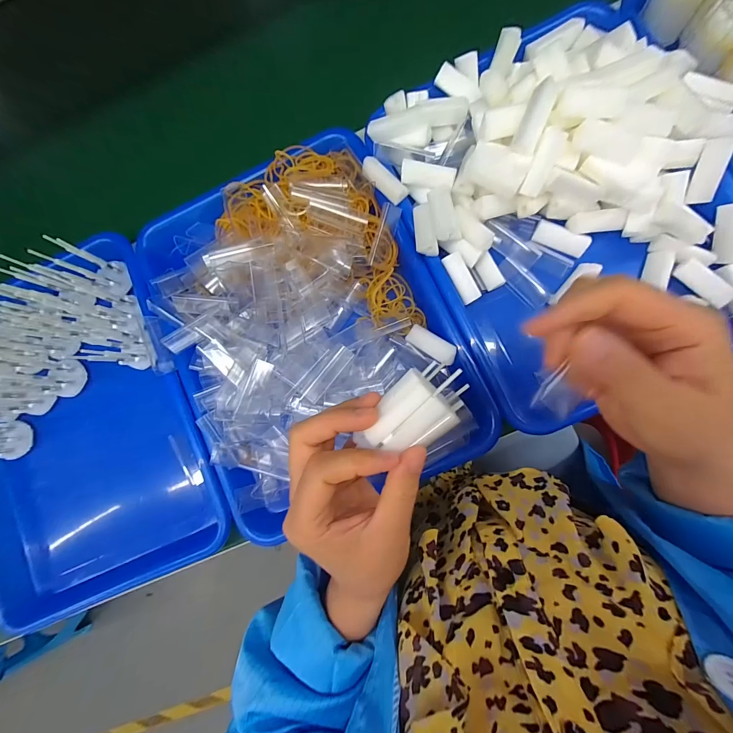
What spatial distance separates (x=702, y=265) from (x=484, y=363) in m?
0.19

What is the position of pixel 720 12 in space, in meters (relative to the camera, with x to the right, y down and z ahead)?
(0.270, -0.270, 0.249)

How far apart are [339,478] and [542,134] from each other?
0.29 m

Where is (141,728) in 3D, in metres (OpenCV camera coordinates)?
(-0.768, 1.233, 1.111)

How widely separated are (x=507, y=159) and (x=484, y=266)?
0.268 feet

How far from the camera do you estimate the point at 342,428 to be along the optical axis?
0.18 metres

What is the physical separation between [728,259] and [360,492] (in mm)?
355

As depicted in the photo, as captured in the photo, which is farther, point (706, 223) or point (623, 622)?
point (706, 223)

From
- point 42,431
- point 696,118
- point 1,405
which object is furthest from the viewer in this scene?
point 42,431

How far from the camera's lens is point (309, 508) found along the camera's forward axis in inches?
6.75

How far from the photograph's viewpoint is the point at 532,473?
25.7 cm

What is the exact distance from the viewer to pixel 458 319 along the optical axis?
28.3 centimetres

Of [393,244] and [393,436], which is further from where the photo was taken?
[393,244]

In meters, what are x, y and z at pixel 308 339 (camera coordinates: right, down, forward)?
(-0.052, -0.024, 0.290)

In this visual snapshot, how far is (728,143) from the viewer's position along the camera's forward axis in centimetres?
25.5

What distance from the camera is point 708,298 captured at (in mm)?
271

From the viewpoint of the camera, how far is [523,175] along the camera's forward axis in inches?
10.16

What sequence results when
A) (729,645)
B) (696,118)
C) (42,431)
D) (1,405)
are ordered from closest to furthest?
(729,645)
(696,118)
(1,405)
(42,431)

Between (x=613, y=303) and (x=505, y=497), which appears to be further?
(x=505, y=497)

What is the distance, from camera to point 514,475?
26.5cm

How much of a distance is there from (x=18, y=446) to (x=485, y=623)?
1.506 ft

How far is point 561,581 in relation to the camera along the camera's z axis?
0.19m

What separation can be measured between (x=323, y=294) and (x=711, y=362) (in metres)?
0.26
